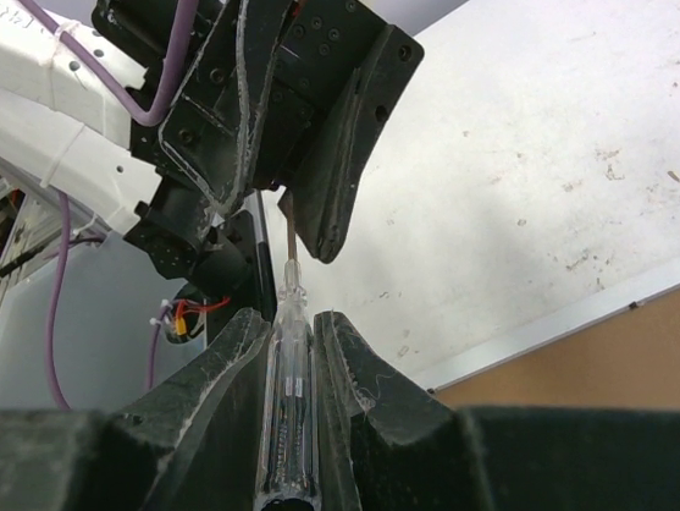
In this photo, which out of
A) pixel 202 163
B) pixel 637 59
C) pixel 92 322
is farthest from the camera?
pixel 92 322

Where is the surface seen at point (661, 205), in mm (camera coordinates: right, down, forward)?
(230, -36, 396)

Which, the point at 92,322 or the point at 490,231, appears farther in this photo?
the point at 92,322

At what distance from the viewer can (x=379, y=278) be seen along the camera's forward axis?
49.0 centimetres

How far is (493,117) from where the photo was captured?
21.07 inches

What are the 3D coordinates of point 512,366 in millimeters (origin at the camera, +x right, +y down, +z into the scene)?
(114, 74, 362)

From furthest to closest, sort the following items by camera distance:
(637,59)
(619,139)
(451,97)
(451,97), (637,59), (619,139)

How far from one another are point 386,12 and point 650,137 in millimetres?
407

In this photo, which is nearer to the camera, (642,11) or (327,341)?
(327,341)

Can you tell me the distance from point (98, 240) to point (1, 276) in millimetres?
302

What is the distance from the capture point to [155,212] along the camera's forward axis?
473mm

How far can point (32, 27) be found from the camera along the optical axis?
13.38 inches

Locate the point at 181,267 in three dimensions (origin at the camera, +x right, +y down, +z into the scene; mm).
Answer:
(-157, 11, 512)

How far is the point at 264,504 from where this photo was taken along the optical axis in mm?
101

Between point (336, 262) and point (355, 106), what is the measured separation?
0.992ft

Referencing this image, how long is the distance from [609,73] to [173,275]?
449mm

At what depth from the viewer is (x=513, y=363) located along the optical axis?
36.3cm

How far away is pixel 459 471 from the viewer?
0.032 metres

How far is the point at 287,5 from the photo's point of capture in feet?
0.696

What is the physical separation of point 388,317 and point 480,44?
1.155 feet

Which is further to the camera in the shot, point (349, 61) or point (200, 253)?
point (200, 253)

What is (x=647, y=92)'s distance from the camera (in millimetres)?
460

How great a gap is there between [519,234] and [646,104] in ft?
0.499
